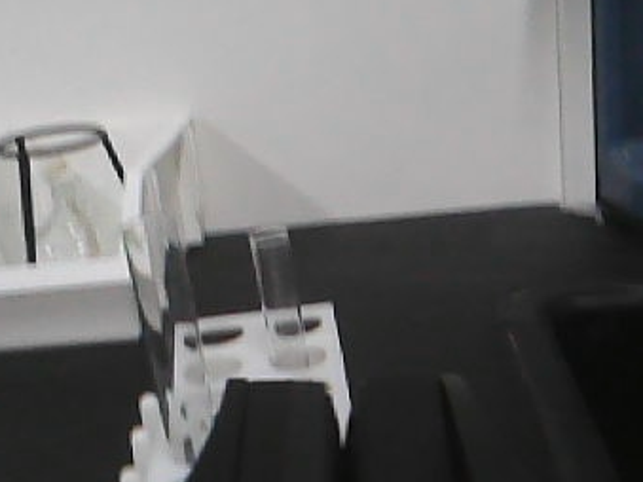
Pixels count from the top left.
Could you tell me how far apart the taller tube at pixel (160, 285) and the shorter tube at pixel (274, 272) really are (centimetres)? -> 7.1 centimetres
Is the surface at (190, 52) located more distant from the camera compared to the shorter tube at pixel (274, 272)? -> yes
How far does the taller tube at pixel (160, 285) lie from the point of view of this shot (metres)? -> 0.300 metres
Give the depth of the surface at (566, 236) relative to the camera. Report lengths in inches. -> 28.5 inches
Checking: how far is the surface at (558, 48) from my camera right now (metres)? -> 0.761 metres
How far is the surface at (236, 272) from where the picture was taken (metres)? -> 0.738 metres
